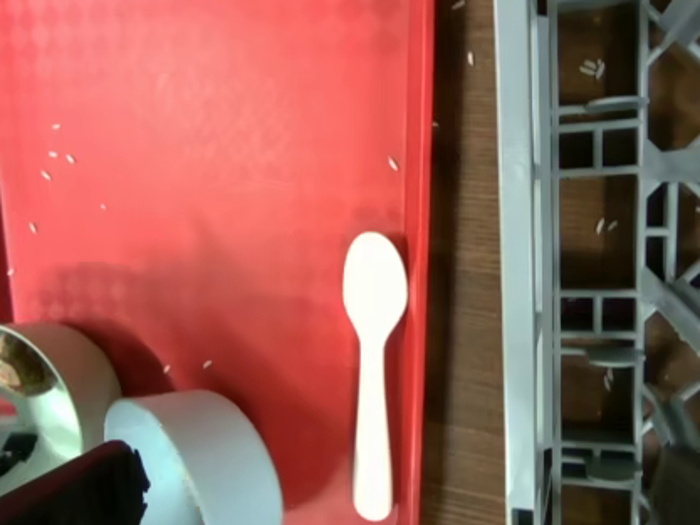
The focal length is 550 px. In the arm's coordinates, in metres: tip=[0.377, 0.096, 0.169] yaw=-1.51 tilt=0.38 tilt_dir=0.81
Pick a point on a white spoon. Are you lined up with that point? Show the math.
White spoon: pixel (373, 388)
Going straight down, the gripper lands at: (493, 289)
Gap right in the image ≈ -0.058 m
Gap up in the image ≈ -0.054 m
Image right, in the arm's axes = (cos(yaw), sin(yaw)) = (cos(-1.51), sin(-1.51)) = (0.061, -0.998)
Image up, in the arm's axes = (-sin(yaw), cos(yaw)) = (0.998, 0.061)
Move = gap right × image right + gap up × image up = -0.058 × (0.061, -0.998) + (-0.054) × (0.998, 0.061) = (-0.057, 0.055) m
Goal = tip + move = (0.377, 0.096) + (-0.057, 0.055) = (0.320, 0.151) m
Distance to move = √((-0.057)² + 0.055²) = 0.079 m
Lined up (within 0.02 m)? 0.079 ≥ 0.02, so no
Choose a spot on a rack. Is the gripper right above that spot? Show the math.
Rack: pixel (670, 222)
Going straight down, the gripper lands at: (493, 289)
Gap right in the image ≈ 0.072 m
Gap up in the image ≈ 0.036 m
Image right, in the arm's axes = (cos(yaw), sin(yaw)) = (cos(-1.51), sin(-1.51)) = (0.061, -0.998)
Image up, in the arm's axes = (-sin(yaw), cos(yaw)) = (0.998, 0.061)
Move = gap right × image right + gap up × image up = 0.072 × (0.061, -0.998) + 0.036 × (0.998, 0.061) = (0.040, -0.070) m
Goal = tip + move = (0.377, 0.096) + (0.040, -0.070) = (0.417, 0.026) m
Distance to move = √(0.040² + (-0.070)²) = 0.081 m
Lined up (within 0.02 m)? 0.081 ≥ 0.02, so no
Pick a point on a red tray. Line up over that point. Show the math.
Red tray: pixel (200, 138)
Going straight down, the gripper lands at: (493, 289)
Gap right in the image ≈ -0.159 m
Gap up in the image ≈ 0.074 m
Image right, in the arm's axes = (cos(yaw), sin(yaw)) = (cos(-1.51), sin(-1.51)) = (0.061, -0.998)
Image up, in the arm's axes = (-sin(yaw), cos(yaw)) = (0.998, 0.061)
Move = gap right × image right + gap up × image up = -0.159 × (0.061, -0.998) + 0.074 × (0.998, 0.061) = (0.064, 0.163) m
Goal = tip + move = (0.377, 0.096) + (0.064, 0.163) = (0.441, 0.259) m
Distance to move = √(0.064² + 0.163²) = 0.175 m
Lined up already (within 0.02 m)? 0.175 ≥ 0.02, so no
